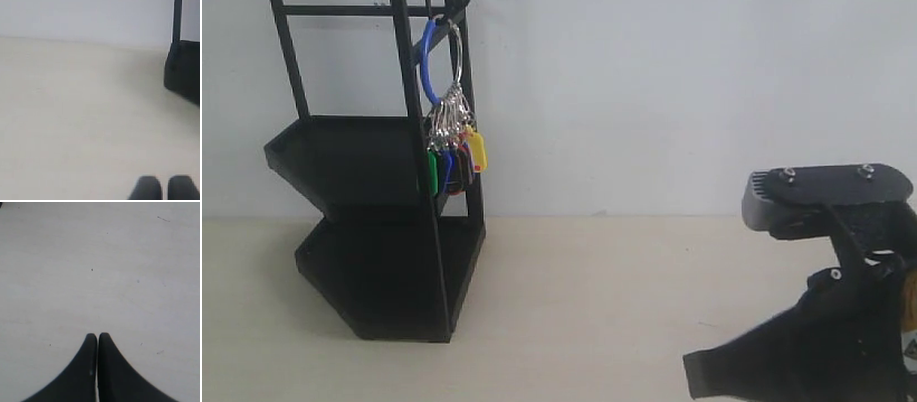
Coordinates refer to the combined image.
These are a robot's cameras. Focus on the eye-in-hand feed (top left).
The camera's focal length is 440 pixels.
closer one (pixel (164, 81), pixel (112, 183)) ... Pixel (112, 183)
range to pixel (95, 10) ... 68.7 centimetres
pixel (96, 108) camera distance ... 54.1 centimetres
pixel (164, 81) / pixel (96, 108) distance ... 10.7 centimetres
